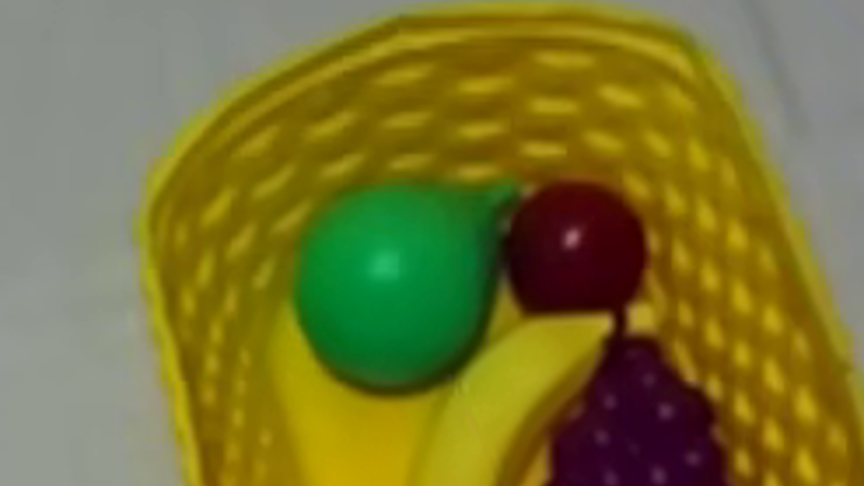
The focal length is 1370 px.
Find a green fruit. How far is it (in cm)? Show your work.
Position in the image: (397, 274)
Opposite edges: (372, 385), (417, 184)
Apparent size = sqrt((417 - 372)^2 + (385 - 184)^2) = 206 px
True size ≈ 6.5 cm
Depth = focal length * true size / apparent size = 1370 * 6.5 / 206 = 43.2 cm
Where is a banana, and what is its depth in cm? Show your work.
Position in the image: (519, 386)
Opposite edges: (430, 429), (517, 481)
Apparent size = sqrt((517 - 430)^2 + (481 - 429)^2) = 101 px
True size ≈ 3.2 cm
Depth = focal length * true size / apparent size = 1370 * 3.2 / 101 = 43.4 cm
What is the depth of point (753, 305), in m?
0.389
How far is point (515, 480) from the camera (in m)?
0.412
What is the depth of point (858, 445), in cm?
33.1
